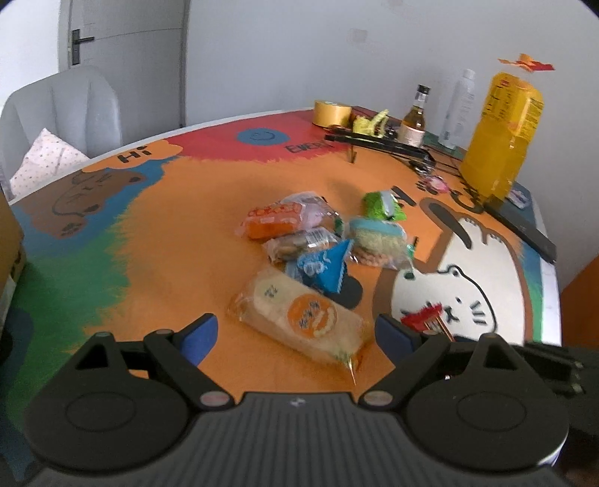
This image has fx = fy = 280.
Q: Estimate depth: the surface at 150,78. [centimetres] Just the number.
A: 137
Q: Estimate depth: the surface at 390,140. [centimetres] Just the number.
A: 49
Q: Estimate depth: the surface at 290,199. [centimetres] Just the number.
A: 26
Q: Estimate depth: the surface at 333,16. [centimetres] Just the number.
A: 75
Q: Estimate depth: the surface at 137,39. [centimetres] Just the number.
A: 112
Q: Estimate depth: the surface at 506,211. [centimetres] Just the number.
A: 38
